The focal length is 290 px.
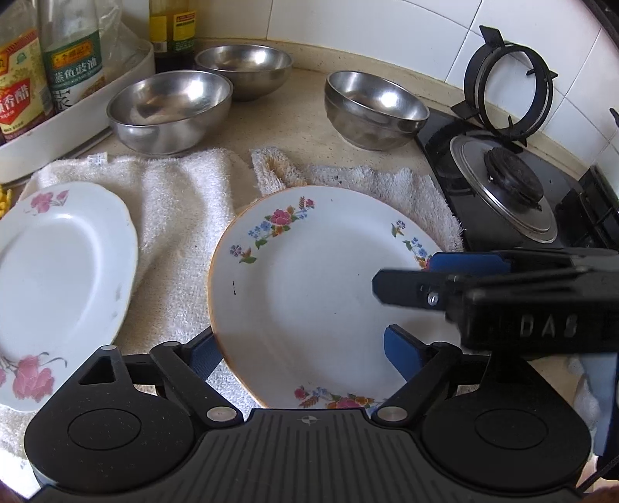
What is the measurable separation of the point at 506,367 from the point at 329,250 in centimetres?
13.3

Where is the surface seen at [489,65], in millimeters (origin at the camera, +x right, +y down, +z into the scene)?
(286, -312, 312)

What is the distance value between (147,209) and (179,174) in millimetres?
46

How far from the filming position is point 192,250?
0.179 metres

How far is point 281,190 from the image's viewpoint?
0.194 metres

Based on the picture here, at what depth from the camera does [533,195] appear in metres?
0.280

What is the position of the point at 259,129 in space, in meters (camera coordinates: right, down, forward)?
(-0.051, -0.135, 0.270)

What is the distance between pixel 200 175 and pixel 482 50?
0.485 meters

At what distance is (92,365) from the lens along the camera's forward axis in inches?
2.74

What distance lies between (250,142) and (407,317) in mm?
207

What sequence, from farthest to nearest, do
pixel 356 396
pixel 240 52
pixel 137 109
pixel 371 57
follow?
pixel 371 57, pixel 240 52, pixel 137 109, pixel 356 396

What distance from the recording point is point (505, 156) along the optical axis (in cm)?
31.2

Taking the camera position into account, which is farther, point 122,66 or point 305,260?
point 122,66

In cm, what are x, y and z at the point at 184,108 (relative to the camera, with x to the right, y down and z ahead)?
(-11.6, -14.4, 22.5)

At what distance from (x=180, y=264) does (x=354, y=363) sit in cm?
12.1

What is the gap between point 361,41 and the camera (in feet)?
1.178

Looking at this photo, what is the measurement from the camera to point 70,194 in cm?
16.6

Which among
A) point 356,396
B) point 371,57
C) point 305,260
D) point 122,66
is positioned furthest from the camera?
point 371,57

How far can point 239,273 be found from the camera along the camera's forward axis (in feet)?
0.514

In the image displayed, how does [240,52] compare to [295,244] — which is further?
[240,52]

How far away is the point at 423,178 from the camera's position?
0.280 meters

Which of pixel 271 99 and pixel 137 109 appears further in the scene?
pixel 271 99

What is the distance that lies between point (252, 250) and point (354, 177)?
0.130 m
